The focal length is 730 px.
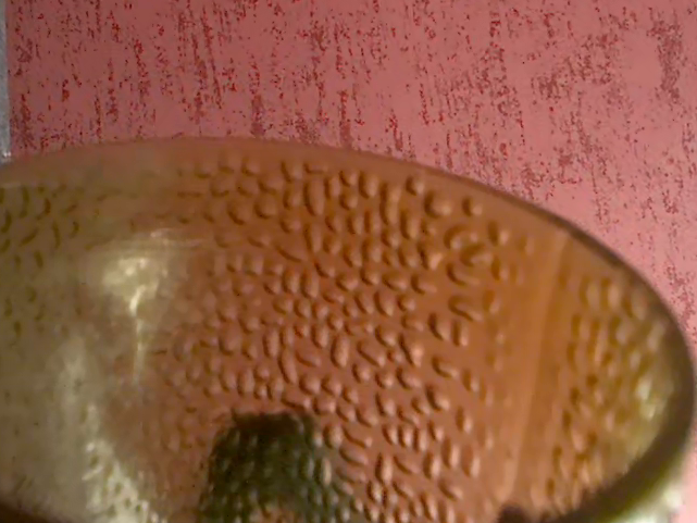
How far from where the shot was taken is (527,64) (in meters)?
0.672

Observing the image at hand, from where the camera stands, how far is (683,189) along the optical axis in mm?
678

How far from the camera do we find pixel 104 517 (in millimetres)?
107

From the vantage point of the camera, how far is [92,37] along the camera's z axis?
67.2cm

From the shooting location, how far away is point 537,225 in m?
0.088

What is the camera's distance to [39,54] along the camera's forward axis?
0.673 m

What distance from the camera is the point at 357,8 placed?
0.670 meters
